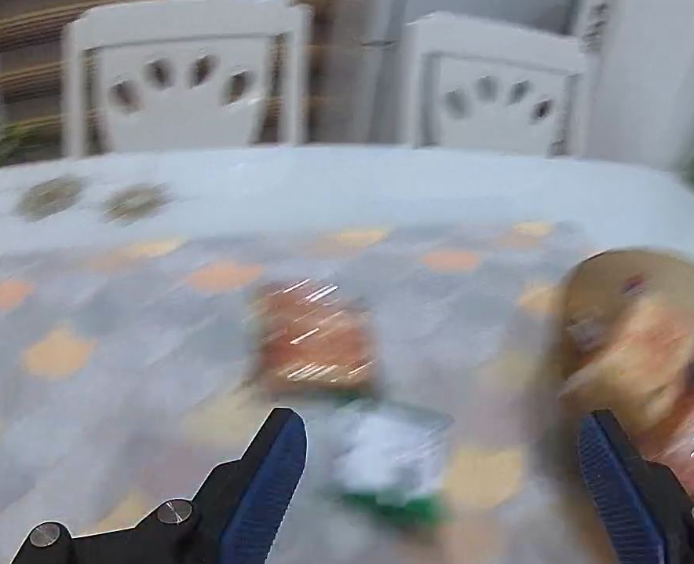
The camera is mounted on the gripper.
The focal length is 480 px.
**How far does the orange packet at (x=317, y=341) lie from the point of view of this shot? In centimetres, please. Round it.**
29

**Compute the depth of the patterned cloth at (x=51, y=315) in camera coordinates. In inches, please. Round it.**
13

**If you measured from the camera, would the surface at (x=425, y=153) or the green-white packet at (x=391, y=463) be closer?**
green-white packet at (x=391, y=463)

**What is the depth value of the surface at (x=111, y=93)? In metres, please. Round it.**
0.61

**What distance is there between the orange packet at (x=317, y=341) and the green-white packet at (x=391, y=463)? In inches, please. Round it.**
3

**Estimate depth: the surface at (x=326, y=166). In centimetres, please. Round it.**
55

